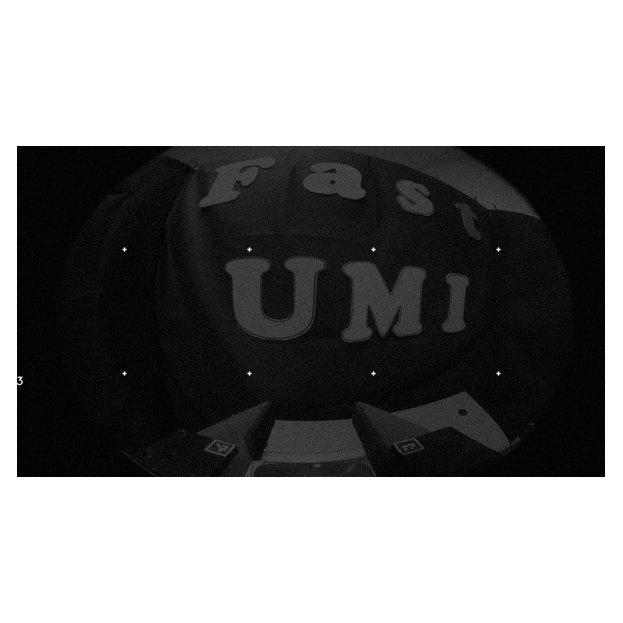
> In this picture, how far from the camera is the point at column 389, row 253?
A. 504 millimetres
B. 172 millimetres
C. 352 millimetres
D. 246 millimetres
A. 504 millimetres
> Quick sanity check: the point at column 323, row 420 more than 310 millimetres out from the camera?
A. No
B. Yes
B. Yes
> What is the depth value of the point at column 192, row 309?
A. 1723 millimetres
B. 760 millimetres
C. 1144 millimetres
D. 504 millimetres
D. 504 millimetres
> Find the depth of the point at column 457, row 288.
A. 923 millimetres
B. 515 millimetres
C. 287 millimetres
B. 515 millimetres
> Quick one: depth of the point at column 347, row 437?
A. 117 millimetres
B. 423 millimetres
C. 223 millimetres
B. 423 millimetres
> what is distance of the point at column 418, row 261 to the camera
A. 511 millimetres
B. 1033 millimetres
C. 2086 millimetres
A. 511 millimetres
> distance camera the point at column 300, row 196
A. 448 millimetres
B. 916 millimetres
A. 448 millimetres
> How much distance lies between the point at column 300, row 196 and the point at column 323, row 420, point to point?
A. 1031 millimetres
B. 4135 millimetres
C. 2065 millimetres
A. 1031 millimetres
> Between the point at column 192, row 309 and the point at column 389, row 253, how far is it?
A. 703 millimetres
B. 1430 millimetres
A. 703 millimetres
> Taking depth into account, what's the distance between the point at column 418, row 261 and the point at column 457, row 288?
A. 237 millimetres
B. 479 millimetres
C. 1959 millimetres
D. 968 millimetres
A. 237 millimetres
